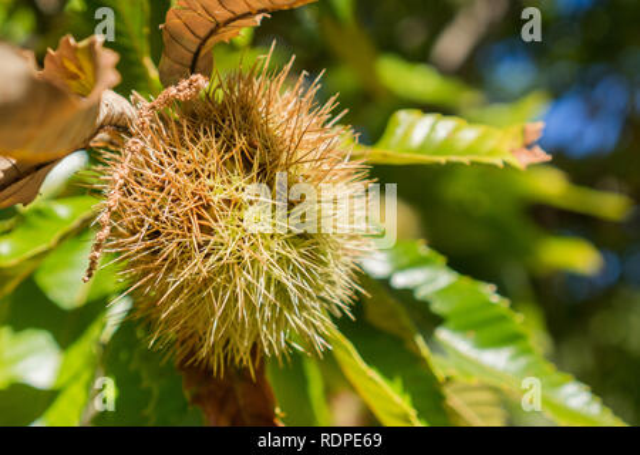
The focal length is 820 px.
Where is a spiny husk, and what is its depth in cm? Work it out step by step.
Pixel: (205, 221)
Edge pixels: (231, 76), (231, 363)
Apparent size = 363 - 76 = 287 px
Actual size ≈ 6.5 cm
Distance = focal length × actual size / apparent size = 820 × 6.5 / 287 = 18.6 cm
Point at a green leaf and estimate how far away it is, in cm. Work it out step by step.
Pixel: (487, 333)
Edge pixels: (387, 250), (620, 424)
Apparent size = √((620 - 387)² + (424 - 250)²) = 291 px
Actual size ≈ 8.6 cm
Distance = focal length × actual size / apparent size = 820 × 8.6 / 291 = 24.2 cm
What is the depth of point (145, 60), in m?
0.219
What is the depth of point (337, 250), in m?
0.199
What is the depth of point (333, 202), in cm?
19.5
